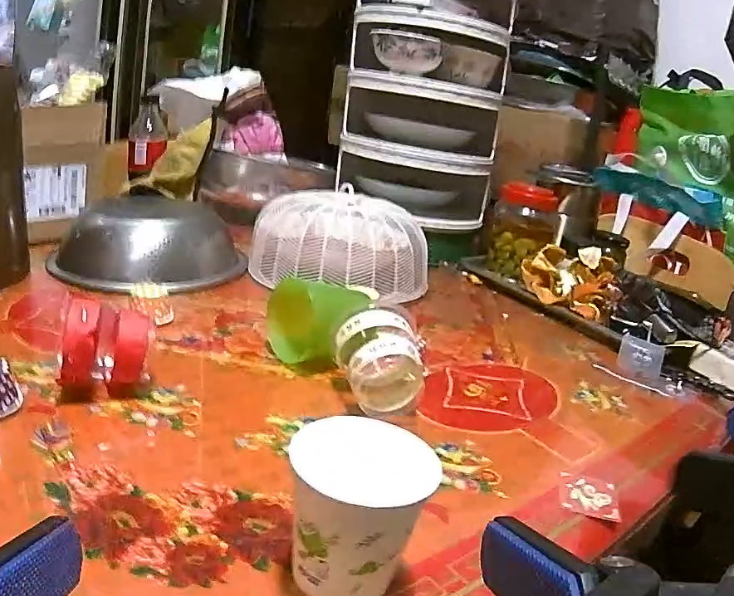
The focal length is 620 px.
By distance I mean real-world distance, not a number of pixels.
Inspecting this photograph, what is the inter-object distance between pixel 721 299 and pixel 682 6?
78.5 centimetres

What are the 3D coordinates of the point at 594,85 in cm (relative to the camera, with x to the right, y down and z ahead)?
(49.0, -45.9, 120.3)

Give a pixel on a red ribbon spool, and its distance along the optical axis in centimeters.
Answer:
(101, 347), 41.8 centimeters

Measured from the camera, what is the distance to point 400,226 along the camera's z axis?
72.8 cm

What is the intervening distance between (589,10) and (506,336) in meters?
0.867

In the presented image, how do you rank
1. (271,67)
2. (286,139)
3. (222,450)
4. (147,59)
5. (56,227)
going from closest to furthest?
(222,450) → (56,227) → (147,59) → (271,67) → (286,139)

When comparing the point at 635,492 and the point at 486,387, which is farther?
the point at 486,387

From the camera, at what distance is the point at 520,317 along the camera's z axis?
770mm

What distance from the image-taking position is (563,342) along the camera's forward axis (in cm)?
71.2

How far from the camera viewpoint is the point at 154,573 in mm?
289

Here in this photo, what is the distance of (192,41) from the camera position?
4.466ft

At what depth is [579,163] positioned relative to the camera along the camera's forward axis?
1237 mm

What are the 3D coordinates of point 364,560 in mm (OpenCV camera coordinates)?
(1, 121, 269)

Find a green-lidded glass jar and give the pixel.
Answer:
(345, 344)

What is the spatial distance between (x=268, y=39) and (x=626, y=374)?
1.229m

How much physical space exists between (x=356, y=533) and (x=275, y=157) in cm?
78.5

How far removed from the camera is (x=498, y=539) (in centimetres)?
12.9

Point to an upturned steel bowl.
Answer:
(146, 256)

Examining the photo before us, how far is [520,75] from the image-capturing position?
1.234 meters

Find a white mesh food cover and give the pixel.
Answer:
[338,244]

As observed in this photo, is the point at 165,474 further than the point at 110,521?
Yes
